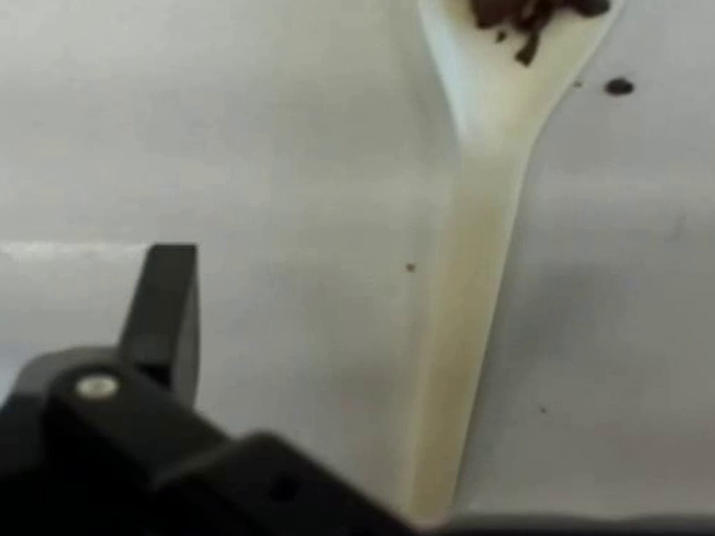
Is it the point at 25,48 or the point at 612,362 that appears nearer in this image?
the point at 25,48

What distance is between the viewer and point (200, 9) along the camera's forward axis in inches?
7.41

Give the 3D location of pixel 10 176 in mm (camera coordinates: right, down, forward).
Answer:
(-69, -18, 205)

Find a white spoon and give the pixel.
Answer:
(488,201)

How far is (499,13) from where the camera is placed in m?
0.182

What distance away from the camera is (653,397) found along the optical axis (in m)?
0.227

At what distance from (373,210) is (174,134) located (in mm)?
41

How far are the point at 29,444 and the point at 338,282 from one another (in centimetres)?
10.9

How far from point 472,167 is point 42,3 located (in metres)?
0.085

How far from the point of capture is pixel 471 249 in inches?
8.23

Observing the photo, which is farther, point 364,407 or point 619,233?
point 364,407

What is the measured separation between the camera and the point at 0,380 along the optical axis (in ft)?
0.748

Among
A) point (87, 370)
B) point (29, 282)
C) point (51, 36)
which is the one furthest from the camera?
point (29, 282)

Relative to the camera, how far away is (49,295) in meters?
0.218

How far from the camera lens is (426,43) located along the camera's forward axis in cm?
19.1

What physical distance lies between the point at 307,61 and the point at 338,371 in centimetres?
6.9

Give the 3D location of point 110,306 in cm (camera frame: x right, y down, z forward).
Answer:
(-5.2, 0.8, 21.9)

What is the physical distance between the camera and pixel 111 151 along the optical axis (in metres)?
0.202
